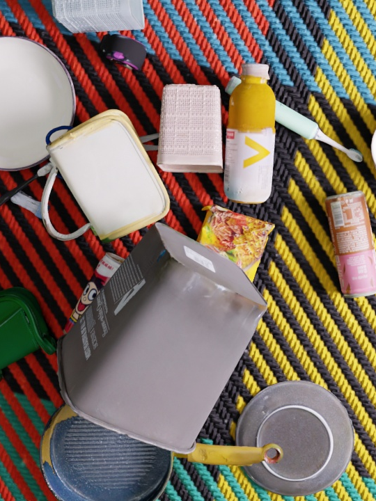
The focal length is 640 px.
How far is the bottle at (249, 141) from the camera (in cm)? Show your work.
Opposite edges: (255, 63), (246, 203)
True size across the view: about 19.6 cm
Apparent size = sqrt((255 - 246)^2 + (203 - 63)^2) = 140 px
Depth = focal length * true size / apparent size = 640 * 19.6 / 140 = 89.6 cm
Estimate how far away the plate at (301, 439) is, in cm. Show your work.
Opposite edges: (235, 437), (354, 437)
True size across the view: about 17.6 cm
Apparent size = 354 - 235 = 119 px
Depth = focal length * true size / apparent size = 640 * 17.6 / 119 = 94.7 cm
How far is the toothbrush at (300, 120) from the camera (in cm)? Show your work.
Opposite edges: (228, 82), (362, 160)
True size across the view: about 22.4 cm
Apparent size = sqrt((362 - 228)^2 + (160 - 82)^2) = 155 px
Depth = focal length * true size / apparent size = 640 * 22.4 / 155 = 92.5 cm
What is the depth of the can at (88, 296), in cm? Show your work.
Opposite edges: (122, 257), (64, 332)
True size across the view: about 13.9 cm
Apparent size = sqrt((122 - 64)^2 + (332 - 257)^2) = 95 px
Depth = focal length * true size / apparent size = 640 * 13.9 / 95 = 93.6 cm
